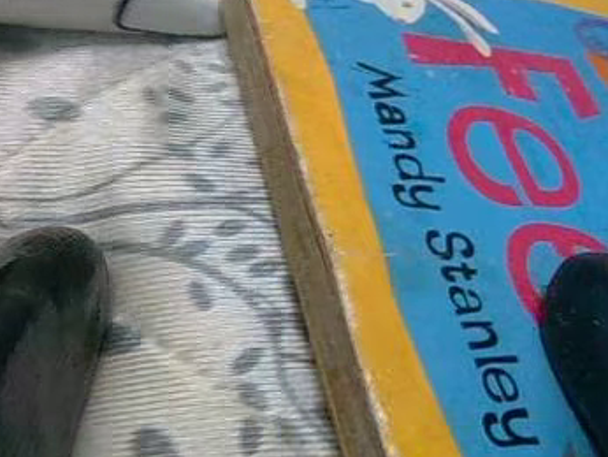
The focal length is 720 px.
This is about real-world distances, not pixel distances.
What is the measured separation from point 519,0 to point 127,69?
0.089 meters

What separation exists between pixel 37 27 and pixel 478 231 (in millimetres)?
82

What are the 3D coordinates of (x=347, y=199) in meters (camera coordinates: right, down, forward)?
(0.006, -0.004, 0.105)

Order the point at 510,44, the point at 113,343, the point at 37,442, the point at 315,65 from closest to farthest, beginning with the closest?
the point at 37,442, the point at 113,343, the point at 315,65, the point at 510,44

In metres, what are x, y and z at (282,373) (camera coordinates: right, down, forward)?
(-0.003, 0.021, 0.102)

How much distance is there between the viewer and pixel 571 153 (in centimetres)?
13.3

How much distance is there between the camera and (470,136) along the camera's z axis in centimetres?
12.4

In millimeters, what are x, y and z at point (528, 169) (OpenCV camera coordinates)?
(39, -10, 125)

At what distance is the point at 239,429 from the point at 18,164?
0.053 meters

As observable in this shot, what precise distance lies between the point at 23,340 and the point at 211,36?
3.31 inches

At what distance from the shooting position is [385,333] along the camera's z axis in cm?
9.3

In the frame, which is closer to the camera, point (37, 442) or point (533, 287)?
point (37, 442)

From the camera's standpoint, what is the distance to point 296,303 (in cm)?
11.0

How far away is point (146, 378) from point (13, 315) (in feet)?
0.093

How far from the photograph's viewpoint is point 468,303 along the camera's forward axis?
0.103m

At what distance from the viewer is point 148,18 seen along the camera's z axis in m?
0.129

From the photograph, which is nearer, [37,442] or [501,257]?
[37,442]

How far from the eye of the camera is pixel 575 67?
0.152 metres

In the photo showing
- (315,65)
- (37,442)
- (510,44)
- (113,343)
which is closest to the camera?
(37,442)

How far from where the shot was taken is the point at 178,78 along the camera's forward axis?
0.129 metres

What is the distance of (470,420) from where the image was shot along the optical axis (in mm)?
91

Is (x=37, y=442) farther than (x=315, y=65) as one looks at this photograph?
No
